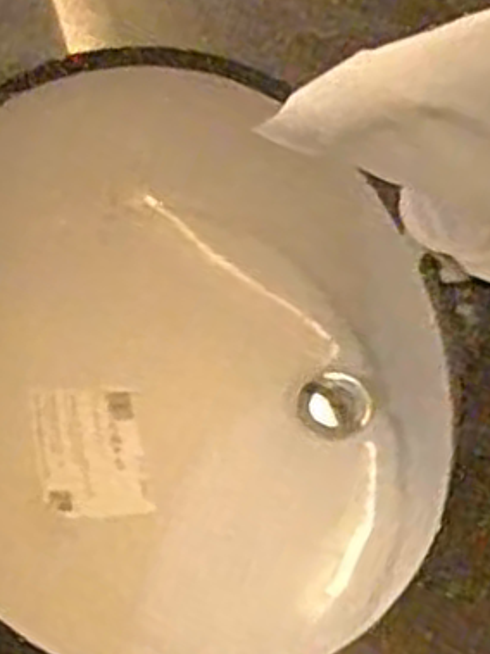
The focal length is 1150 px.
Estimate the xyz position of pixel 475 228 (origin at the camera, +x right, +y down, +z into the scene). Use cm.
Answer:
(13.3, -5.7, 68.4)

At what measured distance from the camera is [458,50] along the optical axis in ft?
1.780

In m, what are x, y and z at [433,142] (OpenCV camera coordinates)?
(0.090, -0.089, 0.563)

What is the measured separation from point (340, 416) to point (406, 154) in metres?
0.328

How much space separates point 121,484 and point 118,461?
0.019 m

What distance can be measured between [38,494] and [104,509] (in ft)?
0.152

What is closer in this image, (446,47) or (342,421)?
(446,47)

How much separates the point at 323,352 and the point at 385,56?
34.2 centimetres

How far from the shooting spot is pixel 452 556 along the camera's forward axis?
631mm

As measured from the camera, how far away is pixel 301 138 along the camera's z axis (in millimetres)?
569

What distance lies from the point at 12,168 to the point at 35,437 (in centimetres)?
20.1

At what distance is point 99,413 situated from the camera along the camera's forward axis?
832 mm

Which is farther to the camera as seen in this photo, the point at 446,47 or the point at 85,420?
the point at 85,420

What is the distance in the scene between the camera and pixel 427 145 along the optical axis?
56.4cm

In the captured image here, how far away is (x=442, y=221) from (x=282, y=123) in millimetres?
159

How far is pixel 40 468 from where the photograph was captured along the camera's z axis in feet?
2.596

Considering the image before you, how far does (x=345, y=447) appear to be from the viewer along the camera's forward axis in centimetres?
86.1

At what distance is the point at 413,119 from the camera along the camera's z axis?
0.555 m

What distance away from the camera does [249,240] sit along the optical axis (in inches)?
33.81

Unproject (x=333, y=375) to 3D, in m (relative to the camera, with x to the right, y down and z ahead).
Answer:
(0.065, 0.035, 0.863)
